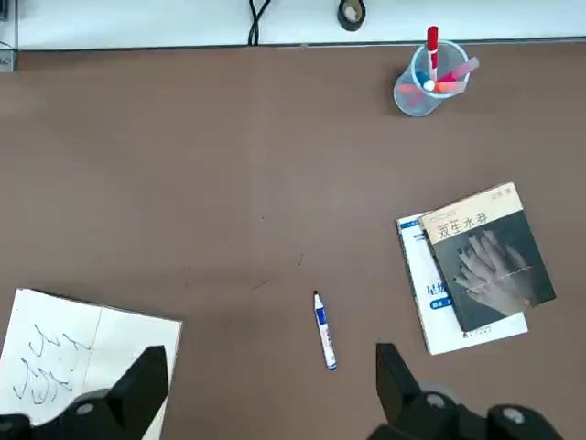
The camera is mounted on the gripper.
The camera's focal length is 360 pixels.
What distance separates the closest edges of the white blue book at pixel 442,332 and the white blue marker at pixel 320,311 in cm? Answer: approximately 15 cm
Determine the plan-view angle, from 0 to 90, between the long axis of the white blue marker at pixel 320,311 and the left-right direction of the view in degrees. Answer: approximately 78 deg
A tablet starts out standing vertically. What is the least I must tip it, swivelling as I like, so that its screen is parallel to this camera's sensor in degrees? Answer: approximately 88 deg
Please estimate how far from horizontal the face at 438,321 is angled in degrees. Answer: approximately 2 deg
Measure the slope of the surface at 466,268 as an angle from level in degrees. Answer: approximately 3 deg
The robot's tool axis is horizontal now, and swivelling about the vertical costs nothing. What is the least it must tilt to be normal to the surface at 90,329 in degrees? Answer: approximately 84 deg
